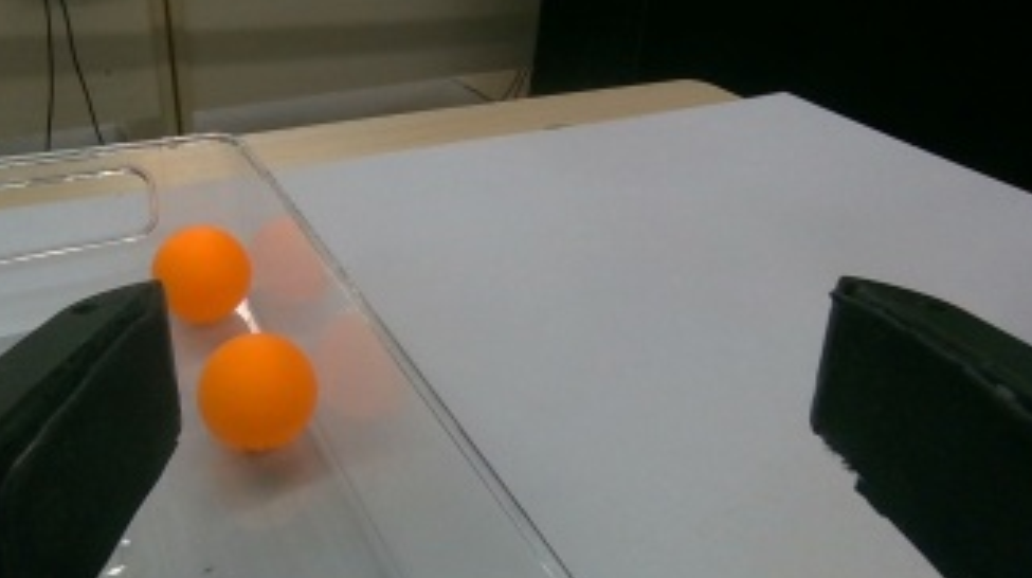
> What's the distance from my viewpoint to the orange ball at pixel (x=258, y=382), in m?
0.224 m.
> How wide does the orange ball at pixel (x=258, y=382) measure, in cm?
It's about 3.8 cm across.
